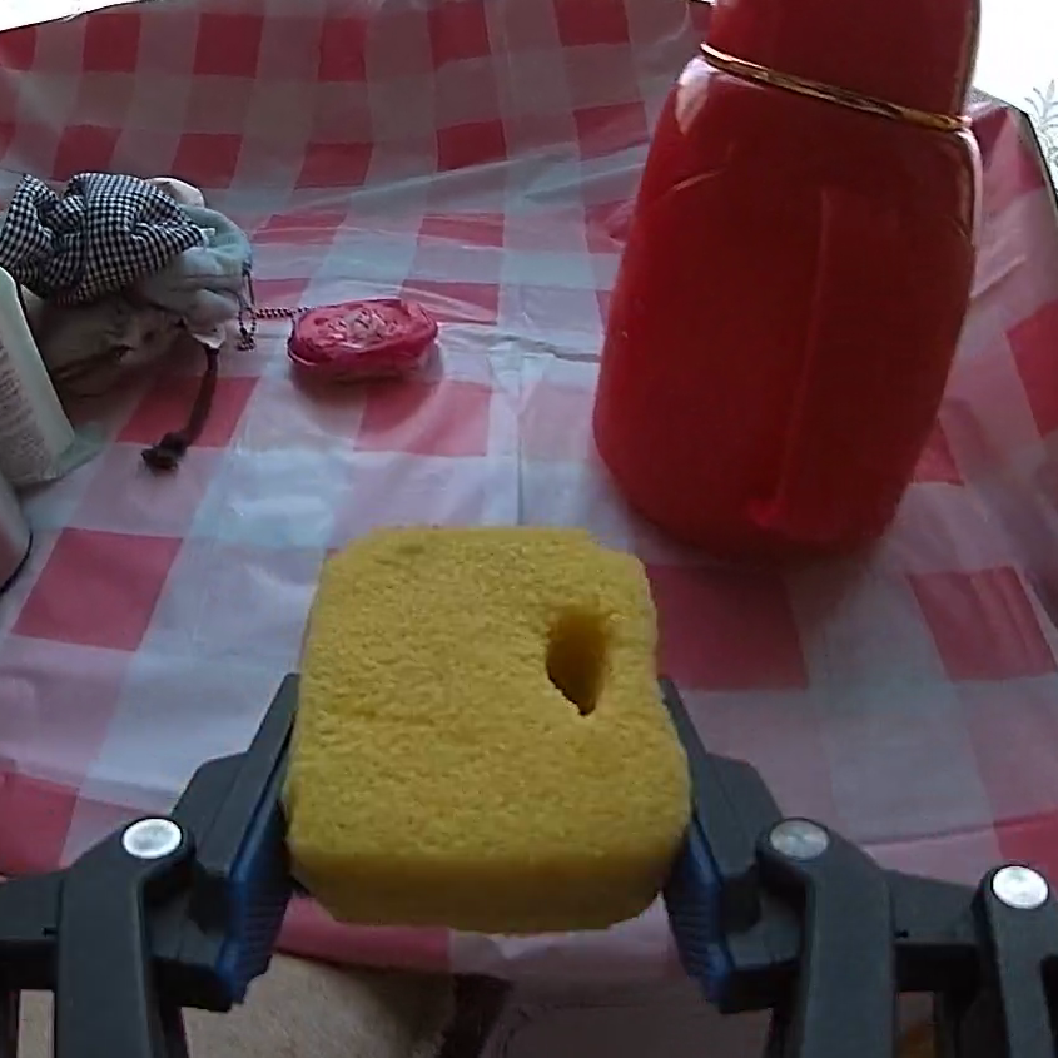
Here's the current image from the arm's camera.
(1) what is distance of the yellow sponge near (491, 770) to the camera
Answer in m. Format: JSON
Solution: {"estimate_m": 0.090}
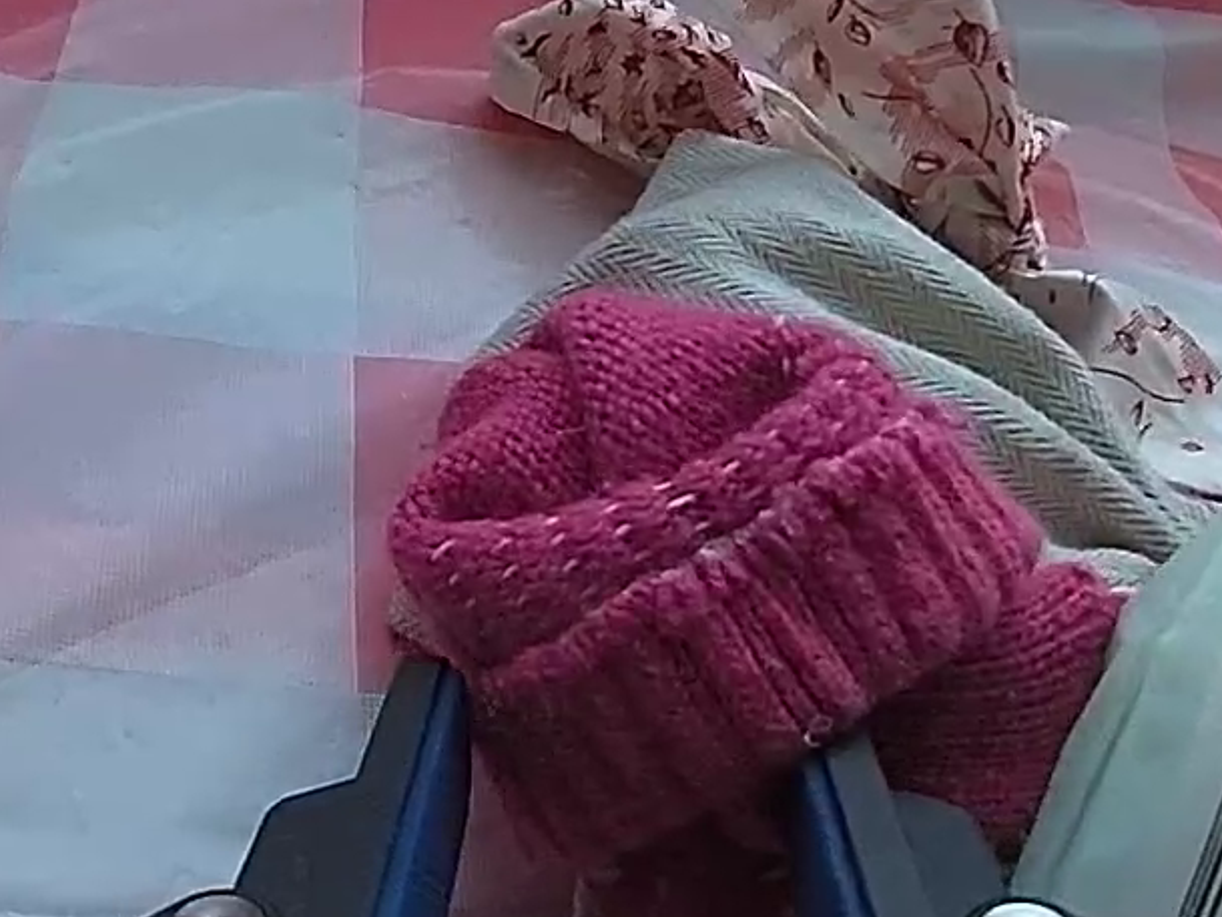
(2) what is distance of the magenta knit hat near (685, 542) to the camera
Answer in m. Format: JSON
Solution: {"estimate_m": 0.111}
